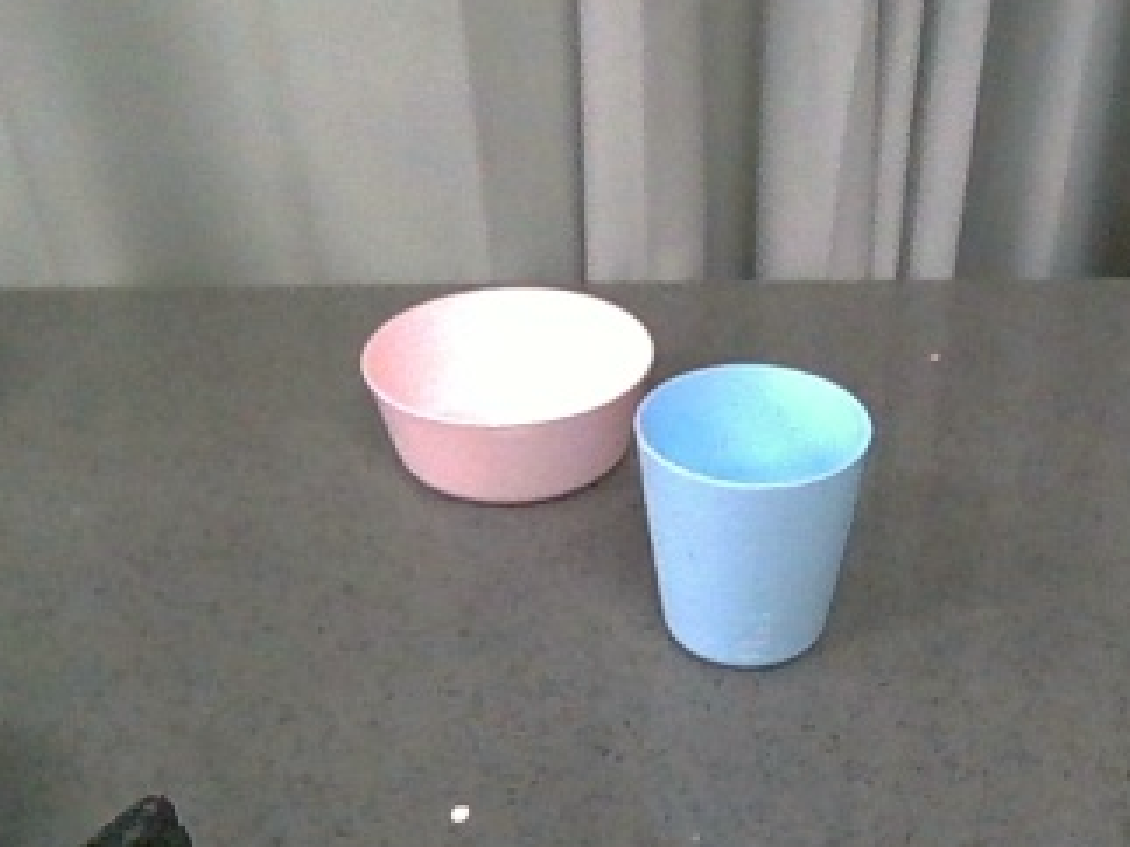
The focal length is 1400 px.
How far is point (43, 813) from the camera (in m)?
0.422
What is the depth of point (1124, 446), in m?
0.602
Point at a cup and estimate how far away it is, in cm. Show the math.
Pixel: (750, 446)
Endpoints: (753, 365), (753, 666)
Span in pixels = 666 - 365 = 301 px
Actual span ≈ 10.5 cm
Depth = focal length · actual span / span in pixels = 1400 · 10.5 / 301 = 48.8 cm
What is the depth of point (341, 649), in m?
0.488
